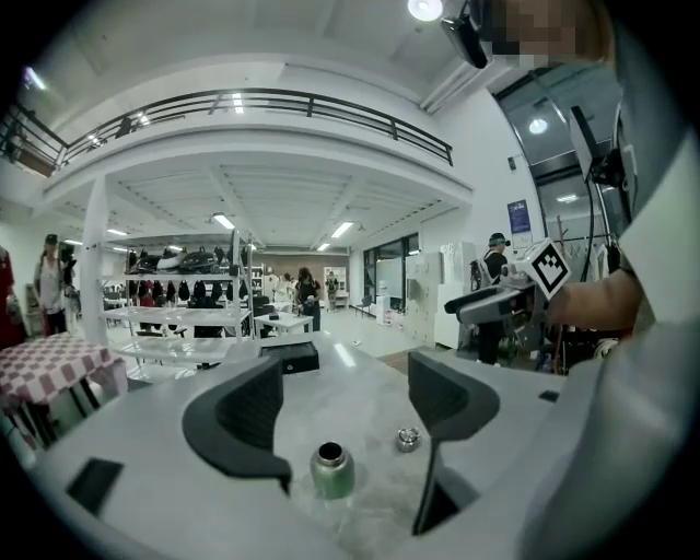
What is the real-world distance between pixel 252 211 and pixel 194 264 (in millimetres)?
2473

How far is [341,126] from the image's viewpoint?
1.457 meters

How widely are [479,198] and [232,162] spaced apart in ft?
11.893

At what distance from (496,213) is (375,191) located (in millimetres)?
2065

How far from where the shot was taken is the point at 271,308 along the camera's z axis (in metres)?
2.910

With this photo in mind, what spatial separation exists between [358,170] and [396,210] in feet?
6.801

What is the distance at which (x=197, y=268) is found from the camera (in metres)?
1.259

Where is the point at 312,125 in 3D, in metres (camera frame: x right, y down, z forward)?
(-0.374, -1.573, 1.346)

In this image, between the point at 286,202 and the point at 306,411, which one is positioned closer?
the point at 306,411

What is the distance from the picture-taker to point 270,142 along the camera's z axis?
1.302 meters

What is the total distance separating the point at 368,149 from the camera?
1.669m

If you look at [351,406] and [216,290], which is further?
[216,290]

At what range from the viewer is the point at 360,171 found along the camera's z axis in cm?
175.1

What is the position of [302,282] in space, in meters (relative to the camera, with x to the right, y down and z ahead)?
(-0.794, 0.118, 2.803)

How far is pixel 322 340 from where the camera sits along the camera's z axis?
963 millimetres

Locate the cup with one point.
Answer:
(330,470)

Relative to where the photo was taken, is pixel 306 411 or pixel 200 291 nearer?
pixel 306 411

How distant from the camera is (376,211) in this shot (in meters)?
3.616

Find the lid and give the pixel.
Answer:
(409, 440)
